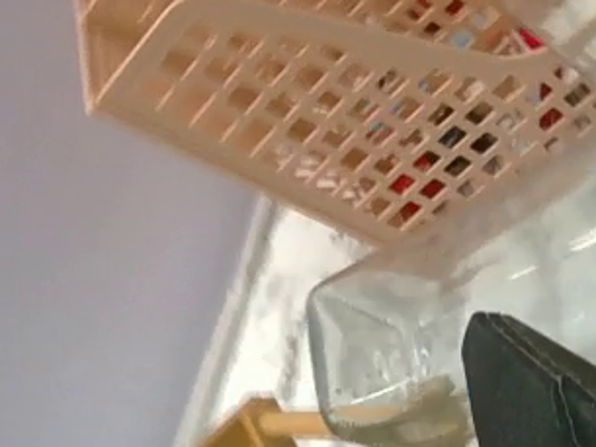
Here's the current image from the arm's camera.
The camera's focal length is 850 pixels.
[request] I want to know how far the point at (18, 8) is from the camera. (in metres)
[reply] 0.622 m.
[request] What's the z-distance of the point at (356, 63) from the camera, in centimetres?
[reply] 44.1 cm.
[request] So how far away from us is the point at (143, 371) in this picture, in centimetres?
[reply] 72.0 cm.
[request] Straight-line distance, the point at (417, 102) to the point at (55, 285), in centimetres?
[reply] 34.4 cm.
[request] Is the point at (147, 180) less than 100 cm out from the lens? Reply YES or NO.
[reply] YES.
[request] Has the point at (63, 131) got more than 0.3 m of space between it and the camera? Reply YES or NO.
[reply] YES.
